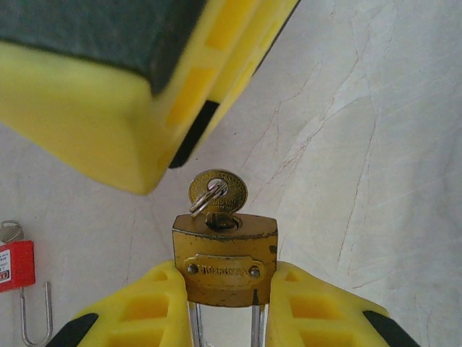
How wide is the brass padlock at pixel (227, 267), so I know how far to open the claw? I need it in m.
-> 0.019 m
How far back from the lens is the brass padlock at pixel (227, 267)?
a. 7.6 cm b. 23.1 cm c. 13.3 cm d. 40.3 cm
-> a. 7.6 cm
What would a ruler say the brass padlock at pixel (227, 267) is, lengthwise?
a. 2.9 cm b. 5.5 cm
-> a. 2.9 cm
